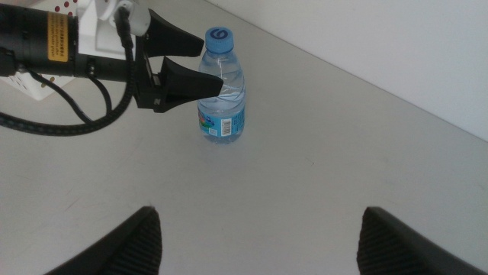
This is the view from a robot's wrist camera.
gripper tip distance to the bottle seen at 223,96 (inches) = 12.2
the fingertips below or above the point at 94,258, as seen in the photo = above
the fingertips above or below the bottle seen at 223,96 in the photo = below
